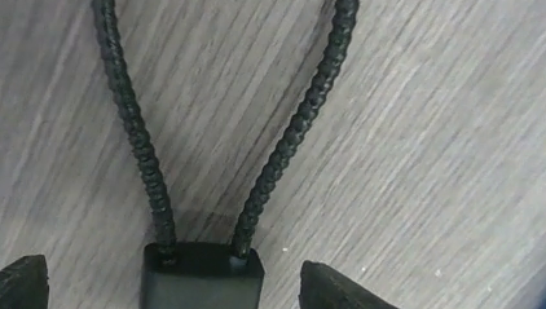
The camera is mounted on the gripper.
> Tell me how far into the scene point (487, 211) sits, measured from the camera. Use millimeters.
174 mm
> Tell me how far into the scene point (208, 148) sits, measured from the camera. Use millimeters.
152 mm
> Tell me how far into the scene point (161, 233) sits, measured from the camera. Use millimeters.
152 mm
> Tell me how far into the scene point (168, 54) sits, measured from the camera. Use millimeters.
140 mm
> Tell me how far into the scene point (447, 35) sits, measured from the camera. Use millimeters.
150 mm
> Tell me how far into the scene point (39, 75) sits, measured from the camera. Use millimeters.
136 mm
